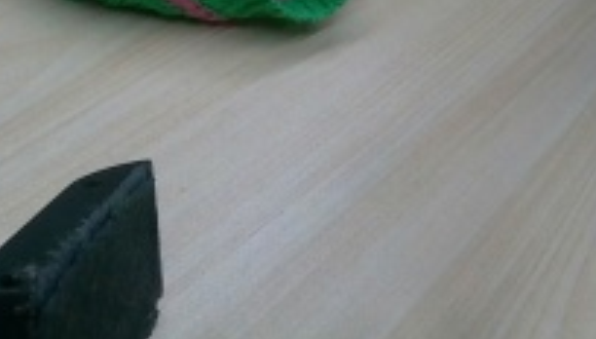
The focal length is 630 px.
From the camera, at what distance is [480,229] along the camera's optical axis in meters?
0.17

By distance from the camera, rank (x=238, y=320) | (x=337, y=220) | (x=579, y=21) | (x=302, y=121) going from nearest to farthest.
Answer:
(x=238, y=320), (x=337, y=220), (x=302, y=121), (x=579, y=21)

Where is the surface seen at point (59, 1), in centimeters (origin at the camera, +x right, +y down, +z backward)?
(-7.6, -5.4, -20.7)

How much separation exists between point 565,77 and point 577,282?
0.272ft

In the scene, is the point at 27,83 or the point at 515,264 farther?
the point at 27,83

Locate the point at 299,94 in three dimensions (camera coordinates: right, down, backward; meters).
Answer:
(0.001, -0.023, -0.194)

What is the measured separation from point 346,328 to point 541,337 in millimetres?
49

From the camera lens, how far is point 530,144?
19.2cm

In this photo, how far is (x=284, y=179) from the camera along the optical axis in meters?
0.17

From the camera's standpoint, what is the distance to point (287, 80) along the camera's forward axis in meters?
0.20

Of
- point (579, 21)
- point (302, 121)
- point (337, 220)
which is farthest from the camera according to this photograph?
point (579, 21)

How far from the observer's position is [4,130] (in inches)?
6.82

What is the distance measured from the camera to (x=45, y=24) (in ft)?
0.66

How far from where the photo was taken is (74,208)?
80 millimetres

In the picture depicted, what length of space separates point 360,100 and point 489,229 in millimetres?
56

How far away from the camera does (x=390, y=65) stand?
0.21 meters

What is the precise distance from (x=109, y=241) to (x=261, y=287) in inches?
3.05

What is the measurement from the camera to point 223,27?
0.685 feet

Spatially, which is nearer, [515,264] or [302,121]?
[515,264]

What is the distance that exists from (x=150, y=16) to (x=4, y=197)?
7.8 centimetres

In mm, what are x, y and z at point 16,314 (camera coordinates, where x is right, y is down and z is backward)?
(-28, 14, -65)
